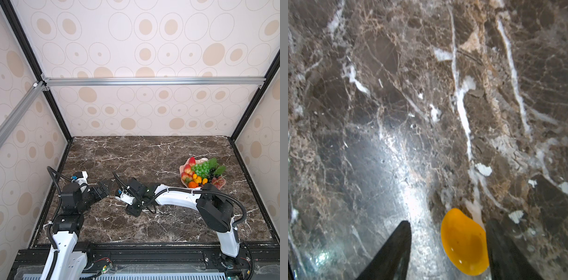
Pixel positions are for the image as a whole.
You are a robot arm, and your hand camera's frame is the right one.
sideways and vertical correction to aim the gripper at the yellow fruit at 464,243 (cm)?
Right 1.0 centimetres; down 1.1 centimetres
